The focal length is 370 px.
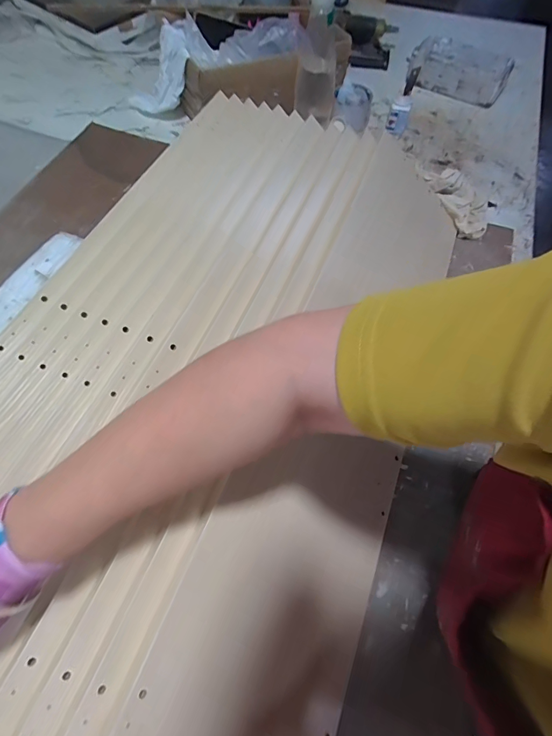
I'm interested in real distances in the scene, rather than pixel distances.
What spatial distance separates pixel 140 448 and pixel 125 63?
1072 mm

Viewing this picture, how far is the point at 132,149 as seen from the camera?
73.3 cm

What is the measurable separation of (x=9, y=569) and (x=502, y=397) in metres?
0.270

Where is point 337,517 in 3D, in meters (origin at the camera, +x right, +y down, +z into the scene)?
(0.059, 0.145, 0.359)

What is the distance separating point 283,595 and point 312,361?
0.739 feet

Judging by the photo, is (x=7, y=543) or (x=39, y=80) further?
(x=39, y=80)

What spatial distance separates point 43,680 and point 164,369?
0.770 feet

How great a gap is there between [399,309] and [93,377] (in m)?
0.279

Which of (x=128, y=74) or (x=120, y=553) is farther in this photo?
(x=128, y=74)

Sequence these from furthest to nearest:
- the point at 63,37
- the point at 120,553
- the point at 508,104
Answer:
1. the point at 63,37
2. the point at 508,104
3. the point at 120,553

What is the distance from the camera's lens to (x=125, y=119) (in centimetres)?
79.4

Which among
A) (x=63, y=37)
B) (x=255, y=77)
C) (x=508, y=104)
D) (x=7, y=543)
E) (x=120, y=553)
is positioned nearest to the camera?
(x=7, y=543)

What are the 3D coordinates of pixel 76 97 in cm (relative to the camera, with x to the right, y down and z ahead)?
(-44.5, -60.2, 82.8)

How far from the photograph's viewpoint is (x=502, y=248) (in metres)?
0.623

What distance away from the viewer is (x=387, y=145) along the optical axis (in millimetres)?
573

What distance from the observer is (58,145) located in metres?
0.734

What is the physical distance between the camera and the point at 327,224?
0.629 m

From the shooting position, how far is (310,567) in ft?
1.083

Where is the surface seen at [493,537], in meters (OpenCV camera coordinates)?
(0.143, 0.112, 0.245)

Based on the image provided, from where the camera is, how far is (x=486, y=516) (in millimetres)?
257

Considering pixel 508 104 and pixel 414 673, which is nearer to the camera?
pixel 414 673

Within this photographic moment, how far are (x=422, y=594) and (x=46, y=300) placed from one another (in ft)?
1.611

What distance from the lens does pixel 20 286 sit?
420mm
